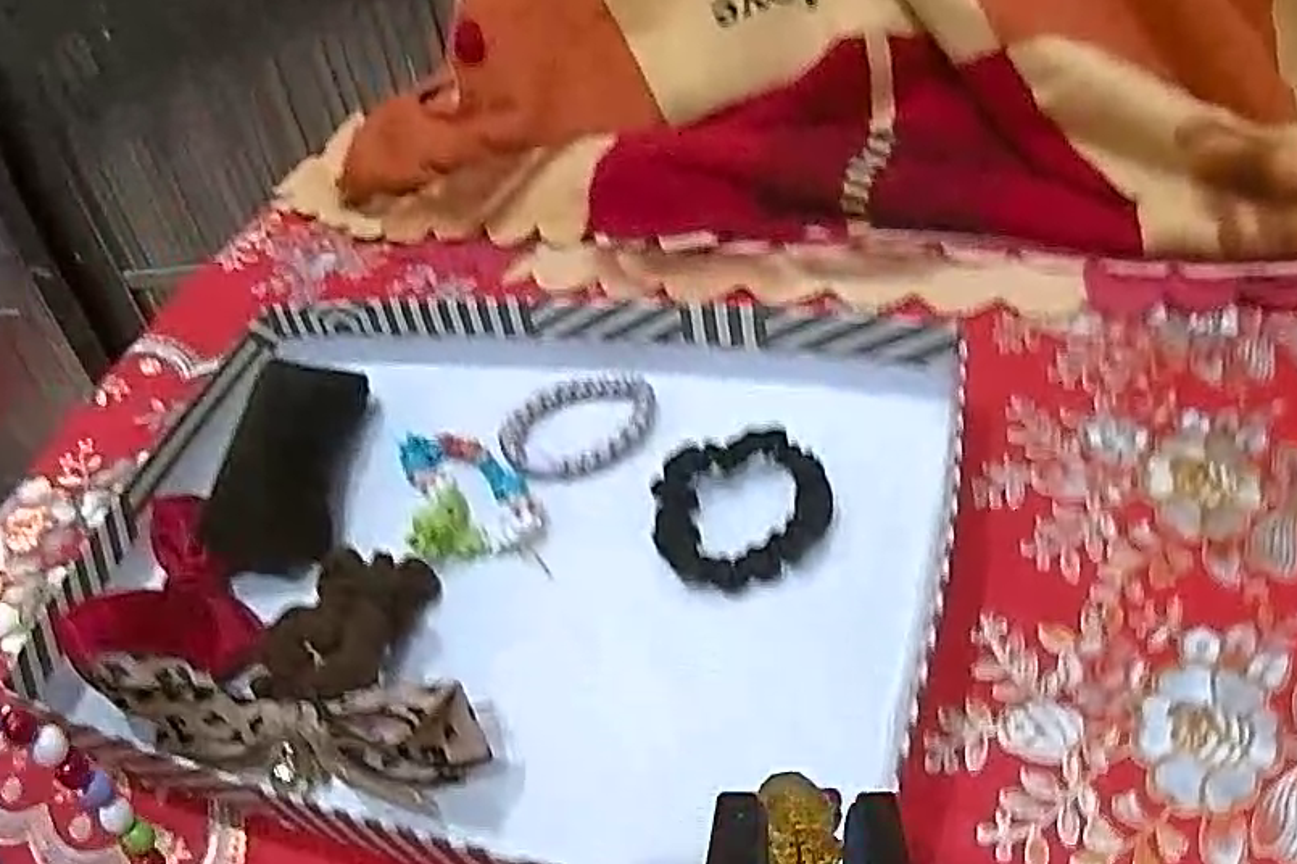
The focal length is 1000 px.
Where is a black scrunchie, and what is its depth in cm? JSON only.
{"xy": [706, 458], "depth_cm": 35.8}
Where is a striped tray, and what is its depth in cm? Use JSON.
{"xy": [625, 692], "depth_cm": 31.1}
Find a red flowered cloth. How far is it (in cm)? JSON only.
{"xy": [1278, 764], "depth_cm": 27.3}
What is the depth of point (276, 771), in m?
0.29
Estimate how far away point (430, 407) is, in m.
0.41
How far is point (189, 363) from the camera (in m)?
0.47
